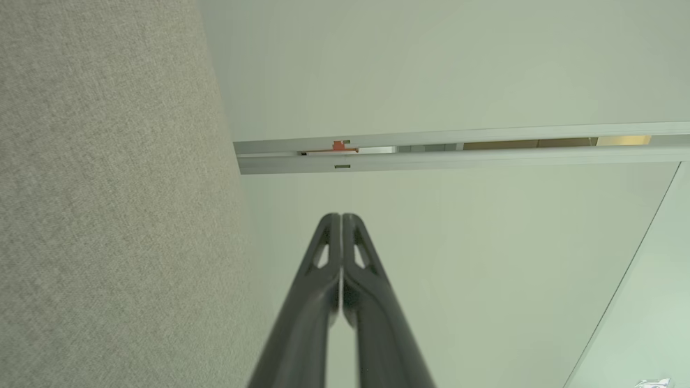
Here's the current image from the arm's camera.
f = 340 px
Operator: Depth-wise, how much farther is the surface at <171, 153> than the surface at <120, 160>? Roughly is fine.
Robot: 0.06 m
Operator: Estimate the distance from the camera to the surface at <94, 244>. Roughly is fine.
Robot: 0.18 m
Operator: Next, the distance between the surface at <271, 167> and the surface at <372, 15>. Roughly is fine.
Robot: 0.37 m
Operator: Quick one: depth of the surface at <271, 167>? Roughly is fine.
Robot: 0.77 m
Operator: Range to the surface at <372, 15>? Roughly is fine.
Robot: 0.62 m
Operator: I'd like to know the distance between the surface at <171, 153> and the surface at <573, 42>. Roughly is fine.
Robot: 0.72 m
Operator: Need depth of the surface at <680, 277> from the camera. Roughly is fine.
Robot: 0.90 m
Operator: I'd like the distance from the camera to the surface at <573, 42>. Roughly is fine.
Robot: 0.64 m
